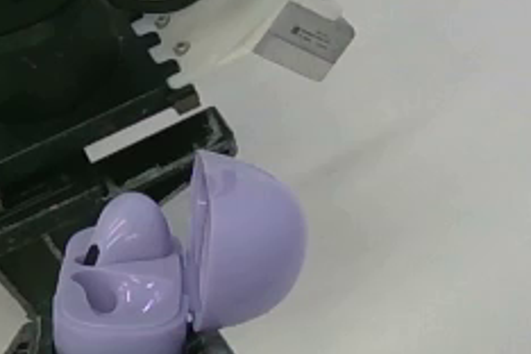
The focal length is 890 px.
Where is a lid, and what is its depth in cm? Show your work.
Pixel: (250, 230)
Endpoints: (243, 321), (251, 166)
Size in the image = √((251 − 243)² + (321 − 166)²) = 155 px
Actual size ≈ 2.4 cm
Depth = focal length × actual size ÷ size in the image = 890 × 2.4 ÷ 155 = 13.8 cm
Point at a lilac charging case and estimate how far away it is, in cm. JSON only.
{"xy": [132, 291], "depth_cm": 13.6}
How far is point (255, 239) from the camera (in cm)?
12.7
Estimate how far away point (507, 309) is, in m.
0.403
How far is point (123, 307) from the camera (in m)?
0.133
